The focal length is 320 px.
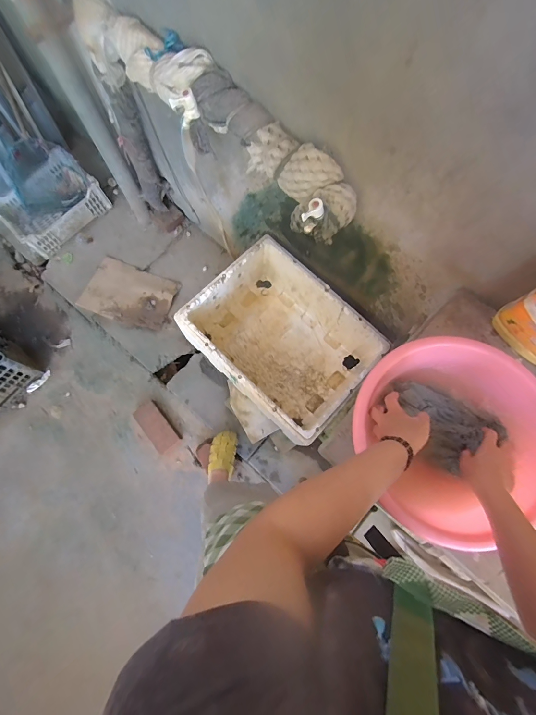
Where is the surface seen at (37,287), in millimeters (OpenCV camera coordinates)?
(-1258, -381, 1771)

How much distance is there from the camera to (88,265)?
1.678m

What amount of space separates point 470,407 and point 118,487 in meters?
1.418

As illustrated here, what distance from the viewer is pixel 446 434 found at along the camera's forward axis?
644mm

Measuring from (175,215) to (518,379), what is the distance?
1633mm

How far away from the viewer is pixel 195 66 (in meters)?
0.764

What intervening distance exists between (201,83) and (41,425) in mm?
1549

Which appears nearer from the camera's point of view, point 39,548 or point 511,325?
point 511,325

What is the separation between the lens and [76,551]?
4.431ft

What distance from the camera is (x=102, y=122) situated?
124.6 cm

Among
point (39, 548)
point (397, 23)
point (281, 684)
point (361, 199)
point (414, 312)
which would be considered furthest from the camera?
point (39, 548)

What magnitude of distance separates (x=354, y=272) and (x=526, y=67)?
62.0 centimetres

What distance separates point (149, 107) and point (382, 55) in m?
0.974

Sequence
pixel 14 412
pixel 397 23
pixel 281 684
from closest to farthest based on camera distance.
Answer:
pixel 281 684 → pixel 397 23 → pixel 14 412

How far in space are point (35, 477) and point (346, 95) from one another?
1805 millimetres

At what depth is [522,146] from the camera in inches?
19.49

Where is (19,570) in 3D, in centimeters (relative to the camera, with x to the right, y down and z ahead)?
(-106.2, 91.0, 139.1)

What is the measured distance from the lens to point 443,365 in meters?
0.630

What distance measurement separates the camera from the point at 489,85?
1.514 ft

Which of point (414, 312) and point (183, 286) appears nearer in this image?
point (414, 312)

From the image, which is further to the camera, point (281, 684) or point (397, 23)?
point (397, 23)

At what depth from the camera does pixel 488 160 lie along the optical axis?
0.536 m

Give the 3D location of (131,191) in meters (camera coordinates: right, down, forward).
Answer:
(-0.638, -0.779, 1.521)
